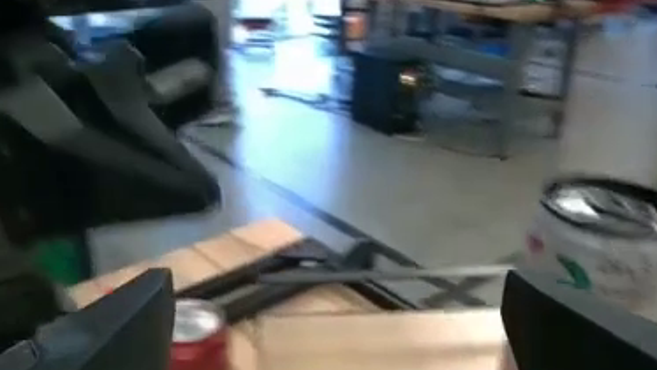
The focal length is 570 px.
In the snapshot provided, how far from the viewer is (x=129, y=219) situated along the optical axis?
0.644 ft

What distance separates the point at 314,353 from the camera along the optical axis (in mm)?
372

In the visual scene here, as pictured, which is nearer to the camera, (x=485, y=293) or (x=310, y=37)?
(x=485, y=293)

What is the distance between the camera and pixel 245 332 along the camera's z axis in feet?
2.03

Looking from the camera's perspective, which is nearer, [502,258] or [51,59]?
[51,59]

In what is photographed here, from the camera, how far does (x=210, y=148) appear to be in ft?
11.12

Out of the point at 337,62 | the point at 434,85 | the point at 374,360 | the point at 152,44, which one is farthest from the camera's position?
the point at 337,62

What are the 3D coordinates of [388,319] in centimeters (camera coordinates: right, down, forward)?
(4.2, 9.6, 40.8)

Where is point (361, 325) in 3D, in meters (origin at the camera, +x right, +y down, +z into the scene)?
(0.023, 0.098, 0.401)

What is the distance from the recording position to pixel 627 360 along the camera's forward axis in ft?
0.25

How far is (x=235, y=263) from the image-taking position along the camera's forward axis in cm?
71.7

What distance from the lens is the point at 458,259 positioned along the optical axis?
230.3 cm

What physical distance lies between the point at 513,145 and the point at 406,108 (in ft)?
2.19

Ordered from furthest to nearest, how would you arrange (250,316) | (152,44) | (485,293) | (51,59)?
1. (485,293)
2. (250,316)
3. (152,44)
4. (51,59)

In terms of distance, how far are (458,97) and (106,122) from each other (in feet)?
11.46

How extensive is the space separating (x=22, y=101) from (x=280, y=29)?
4768 millimetres

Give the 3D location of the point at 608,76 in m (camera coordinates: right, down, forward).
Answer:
(2.136, -0.826, 4.493)

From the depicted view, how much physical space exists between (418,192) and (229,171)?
1.00 metres

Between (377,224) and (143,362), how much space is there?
2.48 m

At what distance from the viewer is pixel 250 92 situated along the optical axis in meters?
4.33

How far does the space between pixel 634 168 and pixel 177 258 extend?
302.5 cm

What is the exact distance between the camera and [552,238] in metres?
0.22

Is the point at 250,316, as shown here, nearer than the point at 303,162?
Yes
